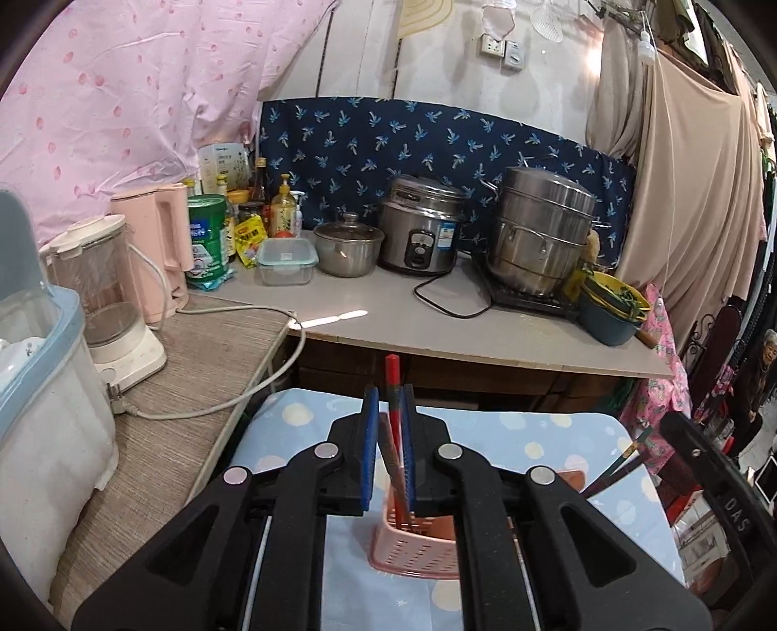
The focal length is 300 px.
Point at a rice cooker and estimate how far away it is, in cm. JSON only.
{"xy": [422, 213], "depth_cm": 73.2}
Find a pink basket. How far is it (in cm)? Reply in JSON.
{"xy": [419, 555], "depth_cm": 19.1}
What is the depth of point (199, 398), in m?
0.325
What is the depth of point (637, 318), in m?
0.583
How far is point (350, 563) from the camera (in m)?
0.237
